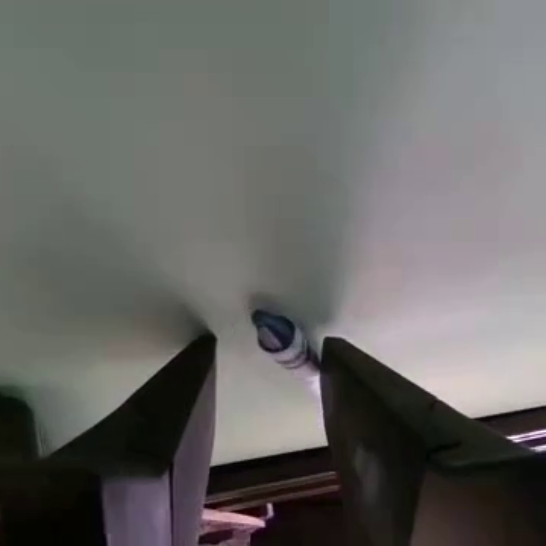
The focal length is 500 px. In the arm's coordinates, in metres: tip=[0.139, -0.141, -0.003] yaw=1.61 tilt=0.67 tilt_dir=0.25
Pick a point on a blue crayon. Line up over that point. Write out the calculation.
Blue crayon: at (279, 337)
Where the gripper would land: (255, 344)
Gap right in the picture ≈ 0.003 m
Gap up in the picture ≈ 0.010 m
Picture right, in the arm's axes = (cos(yaw), sin(yaw)) = (cos(1.61), sin(1.61)) = (-0.039, 0.999)
Picture up, in the arm's axes = (-sin(yaw), cos(yaw)) = (-0.999, -0.039)
Move = gap right × picture right + gap up × picture up = 0.003 × (-0.039, 0.999) + 0.010 × (-0.999, -0.039) = (-0.010, 0.003) m
Goal = tip + move = (0.139, -0.141) + (-0.010, 0.003) = (0.129, -0.138) m
Distance to move = √((-0.010)² + 0.003²) = 0.010 m
Lined up before the move (within 0.02 m)? 0.010 < 0.02, so yes
